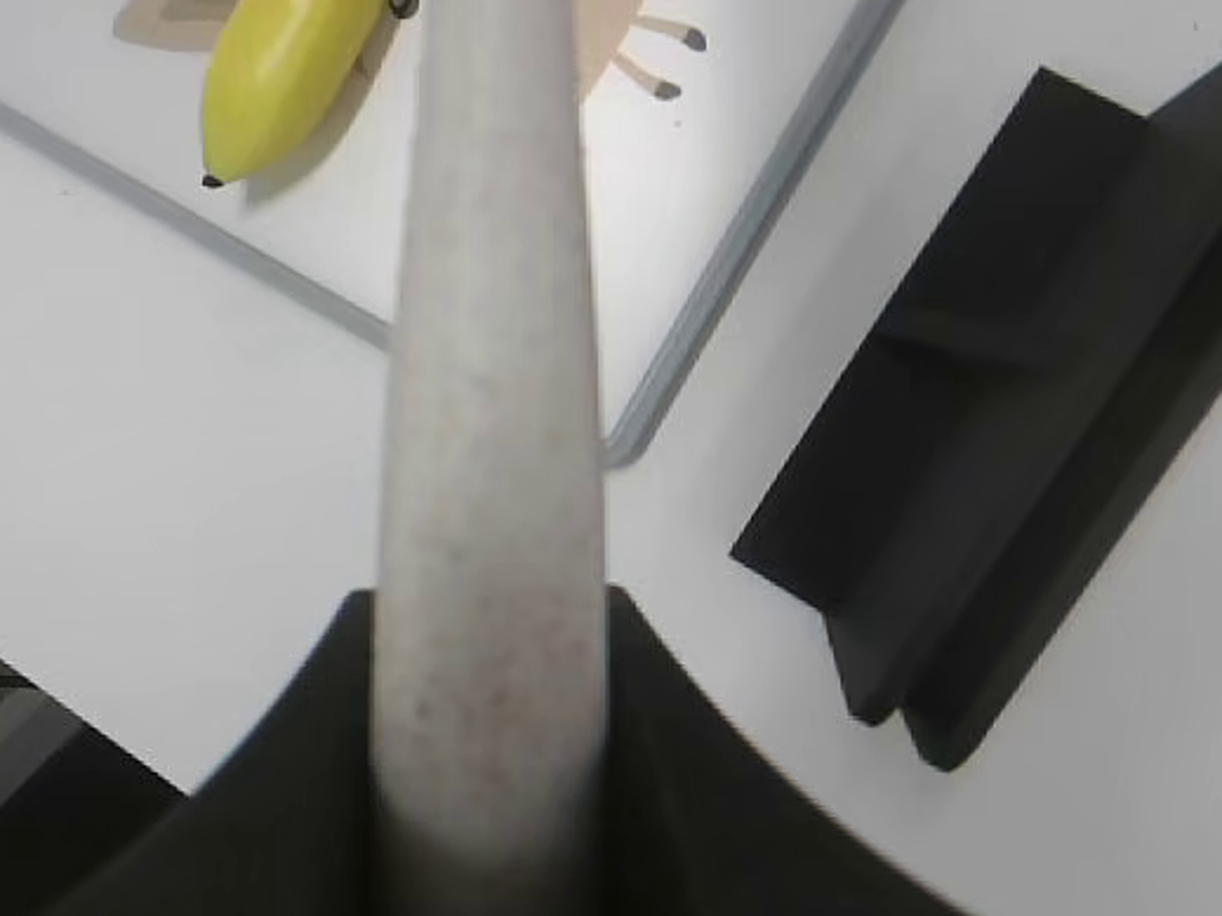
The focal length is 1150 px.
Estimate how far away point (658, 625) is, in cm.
33.8
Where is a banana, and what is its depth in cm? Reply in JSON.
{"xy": [300, 24], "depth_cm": 31.7}
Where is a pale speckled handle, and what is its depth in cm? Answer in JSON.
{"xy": [488, 684], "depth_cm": 8.6}
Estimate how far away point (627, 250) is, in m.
0.330
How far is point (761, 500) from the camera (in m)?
0.330
